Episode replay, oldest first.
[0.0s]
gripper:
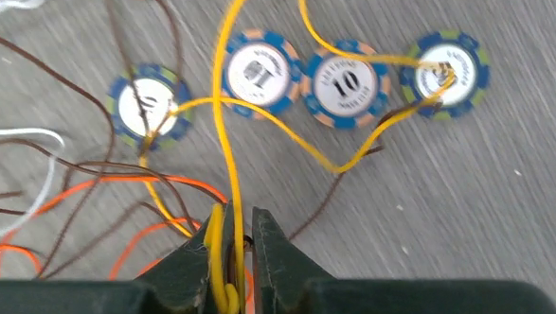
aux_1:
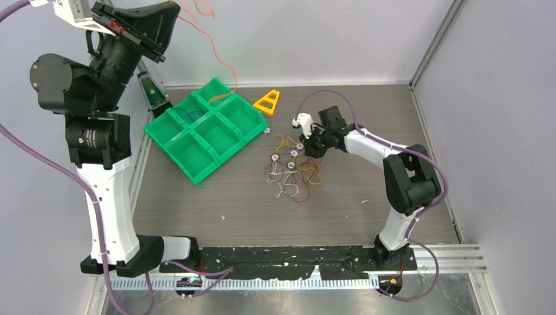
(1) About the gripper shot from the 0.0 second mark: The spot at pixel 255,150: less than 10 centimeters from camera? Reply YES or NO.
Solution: NO
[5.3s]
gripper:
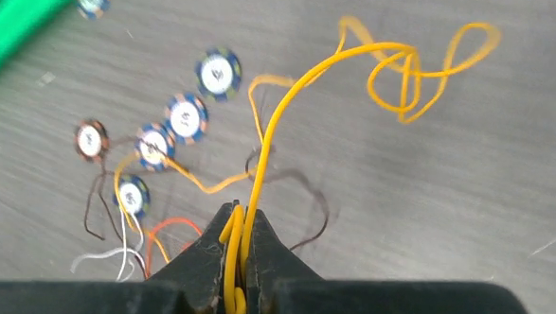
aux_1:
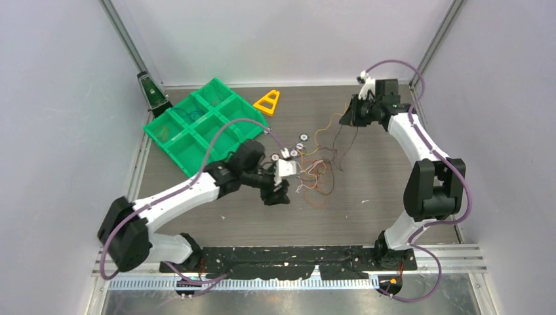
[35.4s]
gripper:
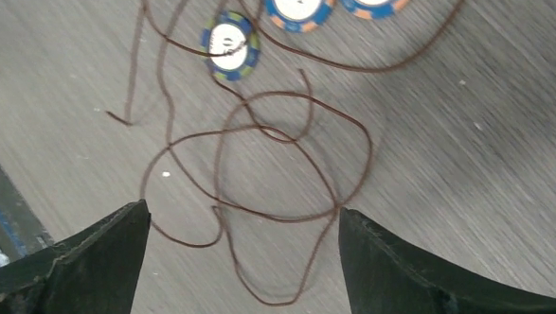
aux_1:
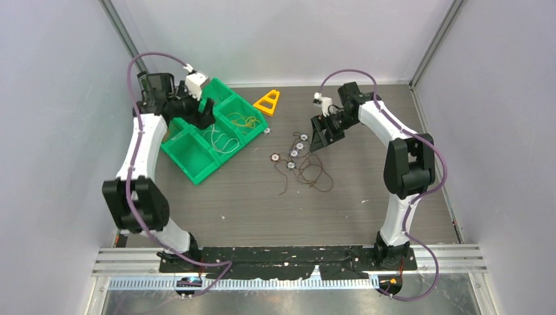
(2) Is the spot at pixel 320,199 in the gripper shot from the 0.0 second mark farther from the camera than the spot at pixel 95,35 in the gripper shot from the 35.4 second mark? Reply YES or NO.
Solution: NO
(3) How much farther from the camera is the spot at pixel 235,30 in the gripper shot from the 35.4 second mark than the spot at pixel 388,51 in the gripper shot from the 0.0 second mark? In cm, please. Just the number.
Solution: 4.8
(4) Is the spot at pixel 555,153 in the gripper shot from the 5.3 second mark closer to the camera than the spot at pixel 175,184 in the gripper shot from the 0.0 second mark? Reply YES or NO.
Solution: NO
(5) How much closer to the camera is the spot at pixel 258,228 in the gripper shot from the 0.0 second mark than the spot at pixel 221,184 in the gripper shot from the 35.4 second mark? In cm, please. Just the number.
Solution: 16.3
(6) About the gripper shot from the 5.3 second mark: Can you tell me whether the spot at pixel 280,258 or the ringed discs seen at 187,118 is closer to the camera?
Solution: spot at pixel 280,258
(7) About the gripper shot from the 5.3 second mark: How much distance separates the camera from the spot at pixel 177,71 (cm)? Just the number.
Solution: 33.6
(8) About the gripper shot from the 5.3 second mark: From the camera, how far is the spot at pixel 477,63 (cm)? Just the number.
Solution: 25.9
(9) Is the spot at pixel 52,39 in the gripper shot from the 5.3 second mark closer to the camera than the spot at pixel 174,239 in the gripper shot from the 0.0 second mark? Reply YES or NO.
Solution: NO
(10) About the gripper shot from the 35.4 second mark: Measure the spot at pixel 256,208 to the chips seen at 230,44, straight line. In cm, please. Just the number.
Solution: 10.6
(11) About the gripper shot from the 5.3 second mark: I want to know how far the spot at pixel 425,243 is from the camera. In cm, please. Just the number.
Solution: 27.4
